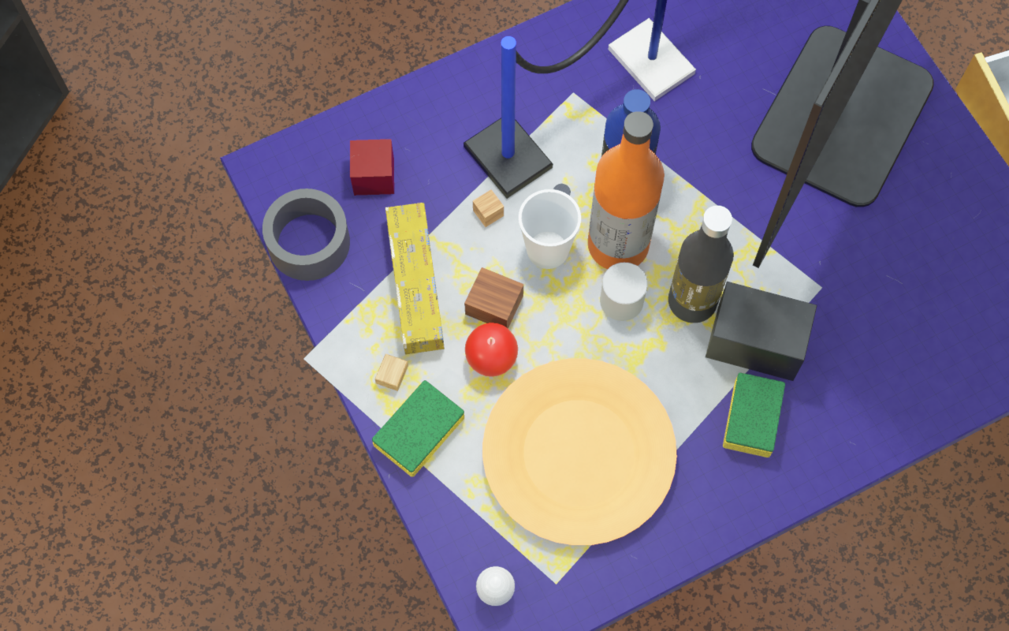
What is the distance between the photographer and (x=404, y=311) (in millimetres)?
1792

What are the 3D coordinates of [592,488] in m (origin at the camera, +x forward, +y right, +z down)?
(1.748, 0.101, 0.198)

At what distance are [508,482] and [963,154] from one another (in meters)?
0.711

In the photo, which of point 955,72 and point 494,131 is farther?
point 955,72

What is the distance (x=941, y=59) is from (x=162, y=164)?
4.794 ft

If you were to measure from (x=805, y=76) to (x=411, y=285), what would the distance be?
0.577 meters

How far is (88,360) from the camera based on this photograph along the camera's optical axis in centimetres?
264.4

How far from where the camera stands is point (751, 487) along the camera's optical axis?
1753 millimetres

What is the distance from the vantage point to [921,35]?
9.456 feet

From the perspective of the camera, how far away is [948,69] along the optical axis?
112.39 inches

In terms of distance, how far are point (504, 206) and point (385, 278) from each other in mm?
169

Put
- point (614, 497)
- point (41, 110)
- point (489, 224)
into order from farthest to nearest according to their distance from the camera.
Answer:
point (41, 110) → point (489, 224) → point (614, 497)

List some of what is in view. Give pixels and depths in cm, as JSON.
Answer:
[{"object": "monitor", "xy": [861, 124], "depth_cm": 191.3}, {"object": "block", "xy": [391, 372], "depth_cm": 178.5}]

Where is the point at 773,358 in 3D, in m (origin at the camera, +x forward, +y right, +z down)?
(1.752, 0.309, 0.049)

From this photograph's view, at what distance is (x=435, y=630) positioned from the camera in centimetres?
247.4

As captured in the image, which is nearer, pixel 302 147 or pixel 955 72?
pixel 302 147

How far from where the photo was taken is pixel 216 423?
8.538 ft

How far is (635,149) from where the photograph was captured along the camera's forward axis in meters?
1.606
